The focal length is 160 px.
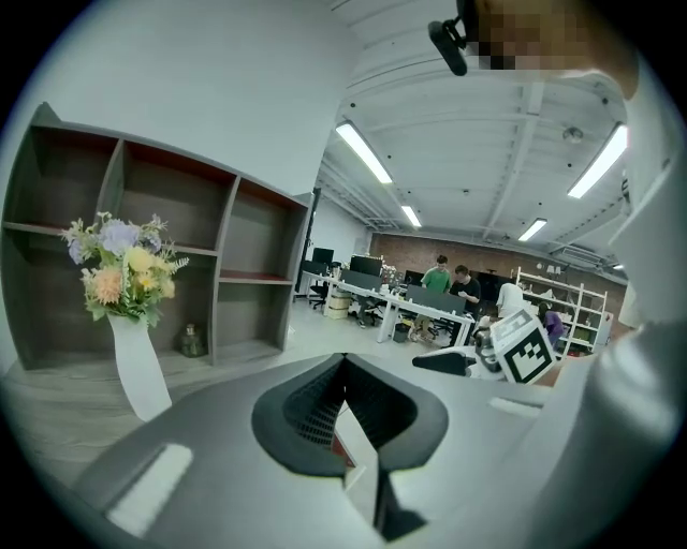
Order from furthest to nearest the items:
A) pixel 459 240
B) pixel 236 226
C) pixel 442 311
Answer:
pixel 459 240, pixel 442 311, pixel 236 226

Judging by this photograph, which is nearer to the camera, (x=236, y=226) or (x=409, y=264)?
(x=236, y=226)

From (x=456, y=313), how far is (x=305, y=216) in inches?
86.33

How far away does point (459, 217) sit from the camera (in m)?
3.382

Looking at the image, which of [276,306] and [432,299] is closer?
[276,306]

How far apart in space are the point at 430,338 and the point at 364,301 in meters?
1.644

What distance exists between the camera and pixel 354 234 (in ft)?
16.819

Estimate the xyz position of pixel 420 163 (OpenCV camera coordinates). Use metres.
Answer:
(1.211, -1.728, 2.099)

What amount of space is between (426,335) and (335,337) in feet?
6.680

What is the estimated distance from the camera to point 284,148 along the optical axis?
52.3cm

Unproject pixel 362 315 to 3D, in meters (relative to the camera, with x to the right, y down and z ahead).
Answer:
(0.379, 0.811, 3.049)

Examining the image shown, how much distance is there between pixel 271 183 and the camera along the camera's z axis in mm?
525

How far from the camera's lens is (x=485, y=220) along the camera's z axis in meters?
3.031

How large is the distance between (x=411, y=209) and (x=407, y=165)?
1.058 meters

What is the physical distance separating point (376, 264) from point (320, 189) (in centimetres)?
206.8

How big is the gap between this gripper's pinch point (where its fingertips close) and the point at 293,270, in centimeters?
48.9

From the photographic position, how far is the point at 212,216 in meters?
0.399

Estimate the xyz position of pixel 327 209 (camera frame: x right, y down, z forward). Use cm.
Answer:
(-38.7, -169.8, 408.8)

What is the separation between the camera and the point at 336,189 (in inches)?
144.45

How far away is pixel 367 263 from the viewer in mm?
2762

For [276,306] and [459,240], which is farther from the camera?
[459,240]

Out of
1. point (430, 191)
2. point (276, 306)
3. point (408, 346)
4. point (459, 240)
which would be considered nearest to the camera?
point (276, 306)

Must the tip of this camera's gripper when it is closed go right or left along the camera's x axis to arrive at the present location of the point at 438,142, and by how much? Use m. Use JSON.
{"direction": "right", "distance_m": 1.225}

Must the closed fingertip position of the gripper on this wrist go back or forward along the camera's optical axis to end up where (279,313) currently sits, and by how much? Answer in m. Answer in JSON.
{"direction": "forward", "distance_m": 0.480}

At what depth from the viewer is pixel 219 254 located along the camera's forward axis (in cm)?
34.7

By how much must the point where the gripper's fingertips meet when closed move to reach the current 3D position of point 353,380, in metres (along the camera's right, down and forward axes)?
(-0.001, 0.013, -0.019)

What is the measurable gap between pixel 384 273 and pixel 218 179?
2560mm
